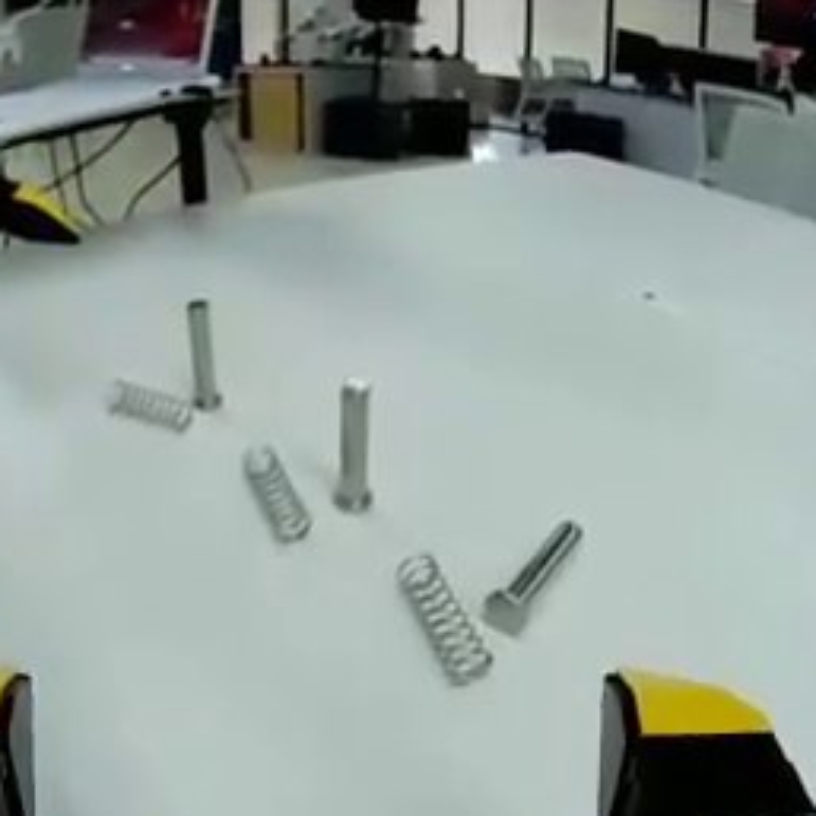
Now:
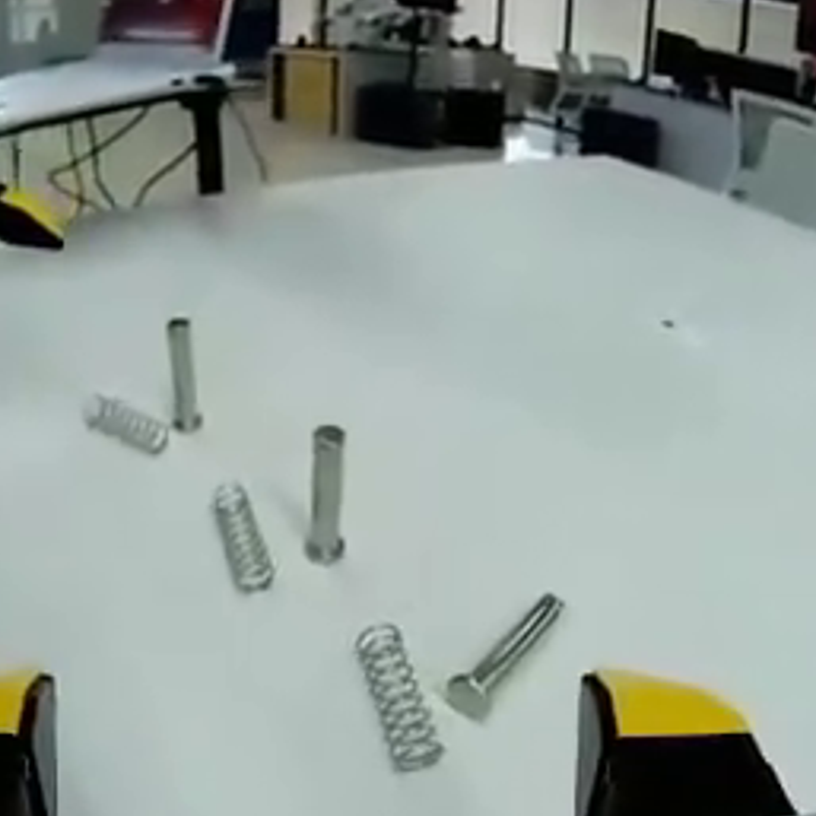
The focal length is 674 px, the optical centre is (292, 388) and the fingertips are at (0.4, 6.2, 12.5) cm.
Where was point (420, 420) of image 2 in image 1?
[429, 386]
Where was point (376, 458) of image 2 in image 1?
[393, 421]
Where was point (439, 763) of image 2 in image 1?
[488, 674]
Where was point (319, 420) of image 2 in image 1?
[343, 381]
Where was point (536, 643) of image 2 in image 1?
[564, 558]
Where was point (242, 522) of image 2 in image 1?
[275, 480]
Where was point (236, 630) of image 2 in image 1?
[273, 580]
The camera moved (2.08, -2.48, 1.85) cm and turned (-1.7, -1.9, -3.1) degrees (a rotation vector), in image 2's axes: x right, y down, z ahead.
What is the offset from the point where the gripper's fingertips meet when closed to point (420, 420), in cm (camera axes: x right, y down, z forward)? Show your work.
Match in image 1: (429, 386)
Lens distortion: small
Without the rotation = (429, 386) rotated by (1.7, 1.9, 3.1) degrees = (453, 374)
Disparity in y = 374 - 420 = -46 px
Pixels from centre = 374 - 388 = -14 px
Depth = (focal length * move down - pixels from centre * move ahead) / disparity = (674 * (-2.48) - (-14) * 1.85) / (-46) = (-1671.52 - (-25.9)) / (-46) = -1645.62 / (-46) = 35.8 cm
Right of the camera = (x - centre x) * depth / focal length = (420 - 292) * 35.8 / 674 = 6.8 cm
Down from the camera = (y - centre y) * depth / focal length = (420 - 388) * 35.8 / 674 = 1.7 cm
Offset = (right, down, depth) - fingertips = (6.8, 1.7, 35.8) - (0.4, 6.2, 12.5) = (6.4, -4.5, 23.3) cm
If I closed now, would that point be between the fingertips? no
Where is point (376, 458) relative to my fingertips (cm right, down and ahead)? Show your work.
Match in image 1: (393, 421)
Lens distortion: small
Without the rotation = (393, 421) rotated by (1.7, 1.9, 3.1) degrees = (414, 407)
Disparity in y = 407 - 458 = -51 px
Pixels from centre = 407 - 388 = 19 px
Depth = (focal length * move down - pixels from centre * move ahead) / disparity = (674 * (-2.48) - 19 * 1.85) / (-51) = (-1671.52 - 35.15) / (-51) = -1706.67 / (-51) = 33.5 cm
Right of the camera = (x - centre x) * depth / focal length = (376 - 292) * 33.5 / 674 = 4.2 cm
Down from the camera = (y - centre y) * depth / focal length = (458 - 388) * 33.5 / 674 = 3.5 cm
Offset = (right, down, depth) - fingertips = (4.2, 3.5, 33.5) - (0.4, 6.2, 12.5) = (3.8, -2.7, 21.0) cm
If I closed now, would that point be between the fingertips? no
